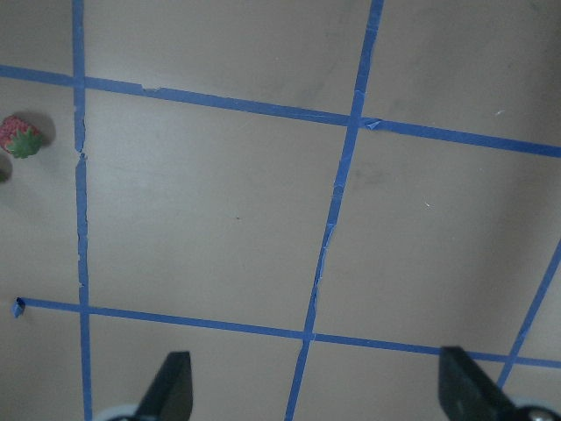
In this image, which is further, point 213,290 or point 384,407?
point 384,407

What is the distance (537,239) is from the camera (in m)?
0.405

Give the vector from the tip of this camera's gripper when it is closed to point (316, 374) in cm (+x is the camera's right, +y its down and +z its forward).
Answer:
(2.7, 12.8, 30.6)

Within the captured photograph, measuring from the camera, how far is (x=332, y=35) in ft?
1.104

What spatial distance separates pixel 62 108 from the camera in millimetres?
358

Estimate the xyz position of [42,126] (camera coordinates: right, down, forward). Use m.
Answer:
(-0.215, -0.077, 0.364)

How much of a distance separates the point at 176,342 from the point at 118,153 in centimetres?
21.6

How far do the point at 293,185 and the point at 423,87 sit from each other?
0.470 ft

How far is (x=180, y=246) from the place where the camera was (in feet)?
1.335

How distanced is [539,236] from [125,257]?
0.415 meters

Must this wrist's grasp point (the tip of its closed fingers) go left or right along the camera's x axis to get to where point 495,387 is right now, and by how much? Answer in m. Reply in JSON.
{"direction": "right", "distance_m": 0.050}

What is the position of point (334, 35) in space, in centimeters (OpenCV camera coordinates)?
(4.4, -14.6, 33.7)

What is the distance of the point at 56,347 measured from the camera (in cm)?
45.2

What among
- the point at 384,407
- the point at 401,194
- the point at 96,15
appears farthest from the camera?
the point at 384,407

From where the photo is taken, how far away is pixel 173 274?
41.9 cm

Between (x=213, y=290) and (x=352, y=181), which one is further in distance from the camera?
(x=213, y=290)

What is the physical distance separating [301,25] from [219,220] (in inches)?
7.47

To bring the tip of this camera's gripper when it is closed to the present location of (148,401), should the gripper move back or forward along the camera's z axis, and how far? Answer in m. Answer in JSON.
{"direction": "back", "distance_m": 0.048}

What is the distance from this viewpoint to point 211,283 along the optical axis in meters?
0.423

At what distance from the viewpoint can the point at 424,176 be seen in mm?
381

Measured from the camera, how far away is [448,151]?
0.372 m

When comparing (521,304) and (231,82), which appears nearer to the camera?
(231,82)

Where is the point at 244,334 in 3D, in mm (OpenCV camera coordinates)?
(-40, 134, 446)

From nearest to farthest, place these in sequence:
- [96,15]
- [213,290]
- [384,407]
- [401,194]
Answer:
[96,15], [401,194], [213,290], [384,407]

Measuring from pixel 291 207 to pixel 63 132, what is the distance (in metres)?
0.218

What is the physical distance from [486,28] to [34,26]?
373mm

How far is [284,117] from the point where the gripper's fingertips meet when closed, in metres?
0.246
